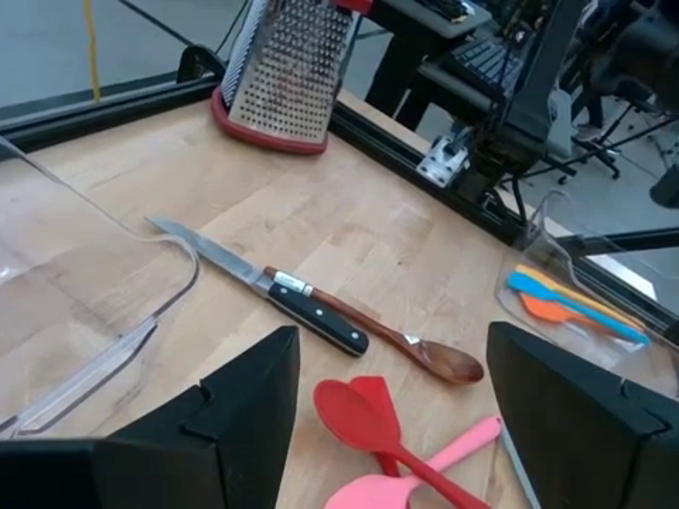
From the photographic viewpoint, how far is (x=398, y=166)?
67.4cm

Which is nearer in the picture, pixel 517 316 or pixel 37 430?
pixel 37 430

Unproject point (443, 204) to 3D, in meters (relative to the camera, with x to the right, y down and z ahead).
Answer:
(0.152, -0.073, 0.666)

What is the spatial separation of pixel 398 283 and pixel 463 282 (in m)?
0.099

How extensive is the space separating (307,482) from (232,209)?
0.276 meters

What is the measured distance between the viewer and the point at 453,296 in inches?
20.26

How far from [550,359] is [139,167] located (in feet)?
1.513

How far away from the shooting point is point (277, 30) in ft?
1.644

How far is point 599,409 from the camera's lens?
0.064 metres

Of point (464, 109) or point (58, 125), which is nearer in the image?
point (58, 125)

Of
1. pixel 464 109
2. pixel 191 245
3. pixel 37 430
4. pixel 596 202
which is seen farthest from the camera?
pixel 596 202

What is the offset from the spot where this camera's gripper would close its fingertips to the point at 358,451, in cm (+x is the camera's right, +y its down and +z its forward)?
(0.2, 12.3, 22.1)

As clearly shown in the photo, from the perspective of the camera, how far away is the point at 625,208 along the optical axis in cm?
364.6

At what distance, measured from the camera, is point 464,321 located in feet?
1.610

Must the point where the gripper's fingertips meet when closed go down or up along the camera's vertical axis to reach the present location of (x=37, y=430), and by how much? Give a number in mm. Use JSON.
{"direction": "down", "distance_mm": 51}

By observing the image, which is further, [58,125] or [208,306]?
[58,125]

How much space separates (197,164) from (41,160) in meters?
0.144

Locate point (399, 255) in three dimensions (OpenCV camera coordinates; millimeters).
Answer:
(70, 1, 531)

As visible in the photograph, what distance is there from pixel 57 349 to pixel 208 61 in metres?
0.465

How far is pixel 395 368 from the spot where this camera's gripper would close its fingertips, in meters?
0.307

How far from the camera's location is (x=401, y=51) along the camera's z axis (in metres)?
0.951

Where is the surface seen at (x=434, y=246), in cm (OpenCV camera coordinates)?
(12.0, -1.0, 57.5)

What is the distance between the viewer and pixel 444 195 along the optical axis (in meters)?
0.663

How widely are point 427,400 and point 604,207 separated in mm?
3654

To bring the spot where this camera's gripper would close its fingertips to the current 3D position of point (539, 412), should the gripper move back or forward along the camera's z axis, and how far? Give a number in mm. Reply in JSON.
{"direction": "back", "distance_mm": 28}

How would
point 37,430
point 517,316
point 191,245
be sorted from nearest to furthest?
point 37,430 < point 191,245 < point 517,316

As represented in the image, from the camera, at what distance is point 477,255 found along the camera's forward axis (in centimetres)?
60.0
